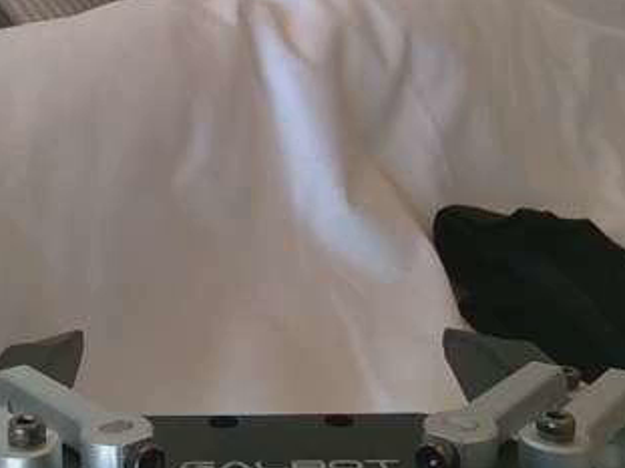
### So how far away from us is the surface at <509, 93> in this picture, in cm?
around 46.9 centimeters

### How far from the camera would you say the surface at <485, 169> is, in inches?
around 16.6 inches

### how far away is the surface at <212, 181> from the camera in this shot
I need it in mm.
around 278 millimeters

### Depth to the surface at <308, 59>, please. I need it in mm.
around 337 millimeters

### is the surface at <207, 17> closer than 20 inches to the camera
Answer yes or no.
yes

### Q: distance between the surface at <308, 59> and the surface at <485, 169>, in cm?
around 13.1 centimeters

